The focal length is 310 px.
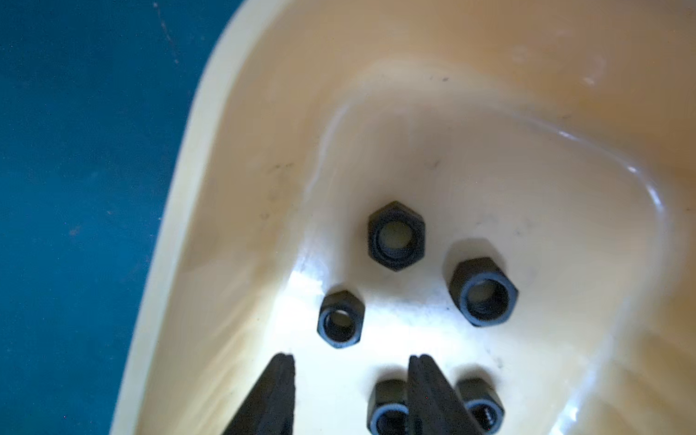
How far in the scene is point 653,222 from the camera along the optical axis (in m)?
0.118

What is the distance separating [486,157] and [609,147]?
0.042 metres

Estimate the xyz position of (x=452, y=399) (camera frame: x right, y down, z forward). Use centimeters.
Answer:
(2.5, 4.0, 7.7)

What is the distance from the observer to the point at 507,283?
4.55 inches

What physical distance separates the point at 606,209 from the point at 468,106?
62 millimetres

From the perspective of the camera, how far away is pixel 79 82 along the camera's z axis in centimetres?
12.1

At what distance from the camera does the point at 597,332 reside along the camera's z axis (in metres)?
0.126

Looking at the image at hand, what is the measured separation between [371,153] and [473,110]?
40 millimetres

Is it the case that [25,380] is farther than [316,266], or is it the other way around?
[25,380]

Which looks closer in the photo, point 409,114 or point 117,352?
point 409,114

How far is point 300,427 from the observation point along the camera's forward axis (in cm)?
14.3

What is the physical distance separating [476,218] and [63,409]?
21.2 centimetres

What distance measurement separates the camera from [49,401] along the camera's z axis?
0.153m

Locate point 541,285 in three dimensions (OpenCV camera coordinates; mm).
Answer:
(74, 24, 124)

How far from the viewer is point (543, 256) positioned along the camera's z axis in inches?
4.80

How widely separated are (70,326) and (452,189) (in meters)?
0.181

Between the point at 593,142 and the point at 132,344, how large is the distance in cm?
20.6

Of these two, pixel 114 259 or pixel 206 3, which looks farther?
pixel 114 259

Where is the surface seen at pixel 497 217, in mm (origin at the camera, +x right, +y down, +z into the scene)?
(57, -1, 120)

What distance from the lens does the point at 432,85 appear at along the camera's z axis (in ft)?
0.368

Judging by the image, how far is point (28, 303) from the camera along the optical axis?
0.143m
